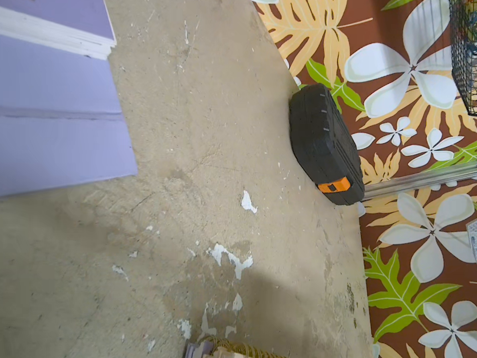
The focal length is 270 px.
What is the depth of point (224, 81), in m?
0.31
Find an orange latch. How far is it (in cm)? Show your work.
Location: (338, 186)
Edge pixels: (320, 190), (349, 182)
Span in pixels = sqrt((349 - 320)**2 + (190 - 182)**2) = 30 px
Real span ~ 5.5 cm
Distance = focal length * real span / span in pixels = 270 * 5.5 / 30 = 49.5 cm
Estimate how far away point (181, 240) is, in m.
0.21
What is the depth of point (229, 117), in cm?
30.1
